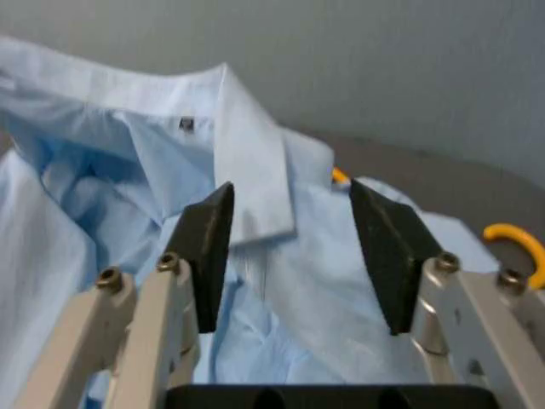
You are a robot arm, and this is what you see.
Input: Tell me the distance between the camera and the surface at [135, 123].
Output: That's 11.0 inches.
Input: How distant is the surface at [110, 60] from the surface at [203, 135]?
Output: Around 20.3 inches, point to point.
Input: Depth of the surface at [96, 221] from the viewer?
Output: 13.3 inches from the camera.
Input: From this vantage point, how far off is the surface at [77, 164]?
Output: The surface at [77, 164] sits about 13.2 inches away.
Input: whether the surface at [203, 135] is farther from the viewer than the surface at [496, 149]
Yes or no?
Output: No
Input: So how far away from us is the surface at [42, 40] in this picture?
Output: It's roughly 27.4 inches from the lens.
Input: Checking: how far is the surface at [110, 60] from my camera right now?
Output: Looks like 24.7 inches.
Input: How long would a straight line from the surface at [96, 221] to the surface at [77, 164] be?
Output: roughly 2.2 inches
